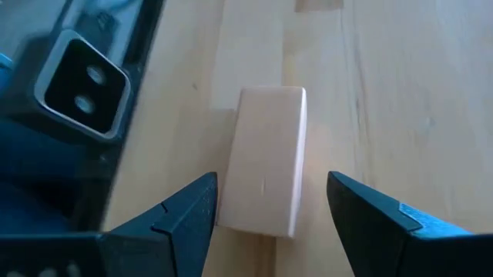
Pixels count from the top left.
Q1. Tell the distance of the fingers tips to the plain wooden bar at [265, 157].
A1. 1.6 cm

